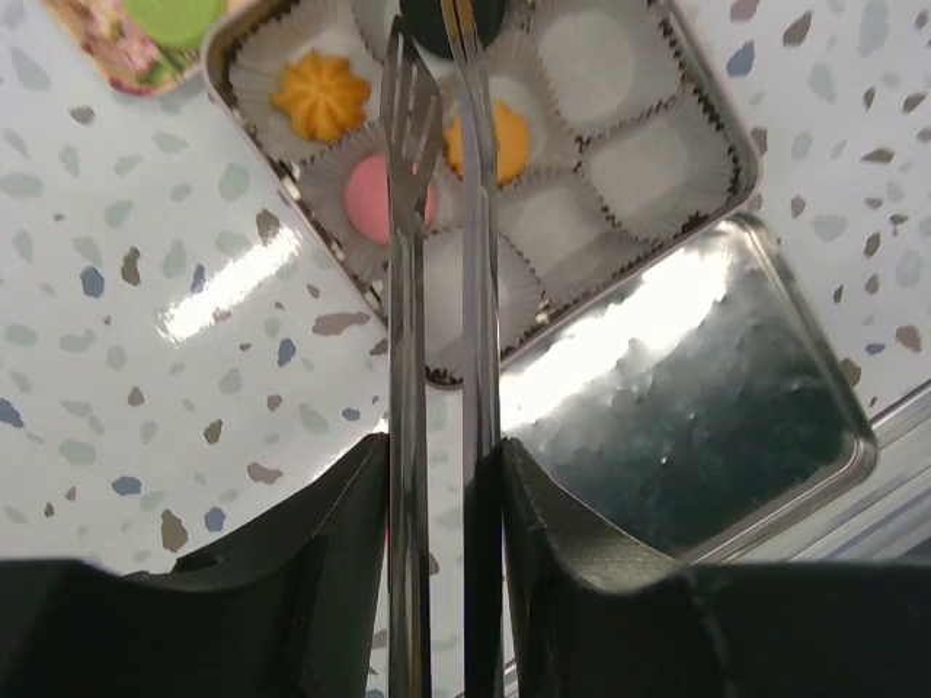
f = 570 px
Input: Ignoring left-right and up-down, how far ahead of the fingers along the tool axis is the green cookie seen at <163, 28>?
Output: approximately 8.1 in
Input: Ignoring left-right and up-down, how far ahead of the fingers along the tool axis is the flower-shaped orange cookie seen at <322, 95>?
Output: approximately 7.2 in
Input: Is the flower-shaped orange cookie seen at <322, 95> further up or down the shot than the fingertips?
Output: up
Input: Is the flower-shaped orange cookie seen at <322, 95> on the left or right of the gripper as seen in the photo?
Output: left
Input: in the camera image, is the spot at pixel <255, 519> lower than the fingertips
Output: yes
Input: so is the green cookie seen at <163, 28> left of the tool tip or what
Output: yes
